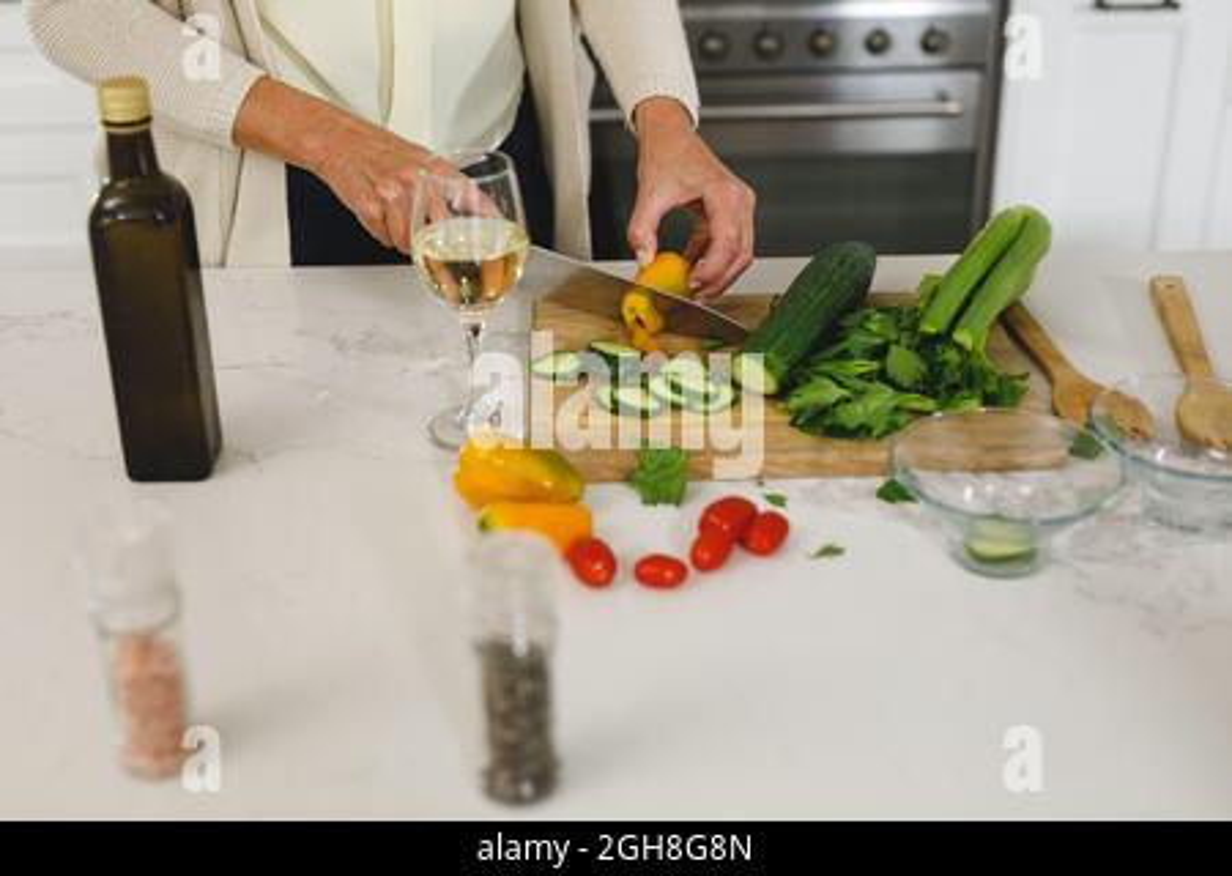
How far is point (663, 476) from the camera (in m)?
1.15
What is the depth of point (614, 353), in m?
1.33
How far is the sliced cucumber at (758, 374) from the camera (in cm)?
127.5
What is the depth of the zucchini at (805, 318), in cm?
132.4
